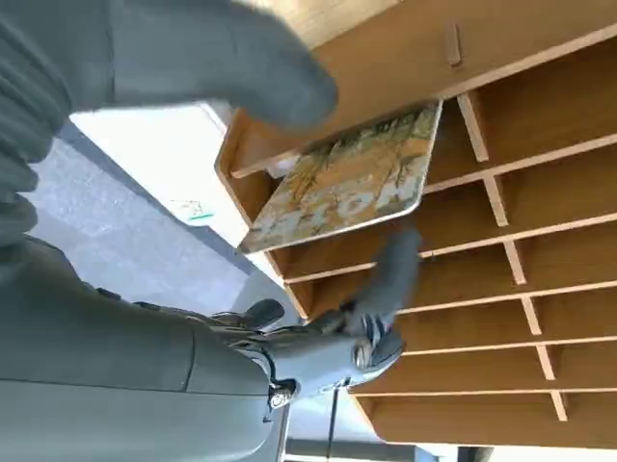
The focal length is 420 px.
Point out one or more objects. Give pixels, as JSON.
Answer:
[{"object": "card", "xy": [351, 178]}]

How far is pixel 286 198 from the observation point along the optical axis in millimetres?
131

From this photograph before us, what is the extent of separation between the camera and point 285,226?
4.51 inches

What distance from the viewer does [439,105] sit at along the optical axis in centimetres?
12.9

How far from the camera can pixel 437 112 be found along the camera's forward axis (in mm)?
126

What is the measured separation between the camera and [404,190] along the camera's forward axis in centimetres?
9.6
